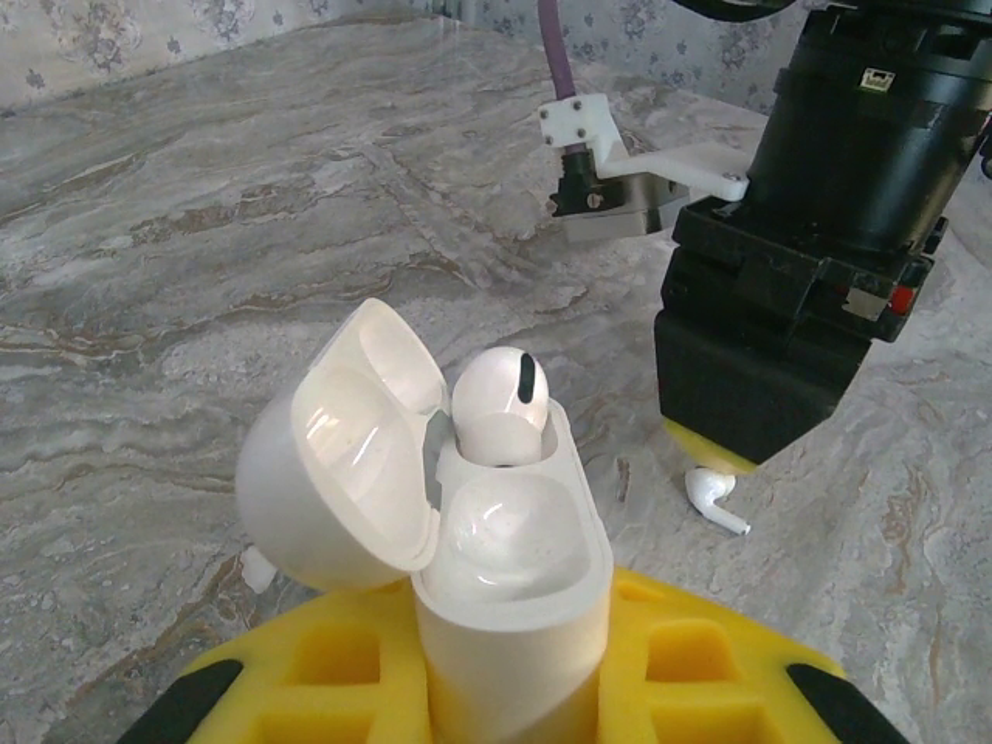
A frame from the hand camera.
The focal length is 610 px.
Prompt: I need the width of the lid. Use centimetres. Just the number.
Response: 2

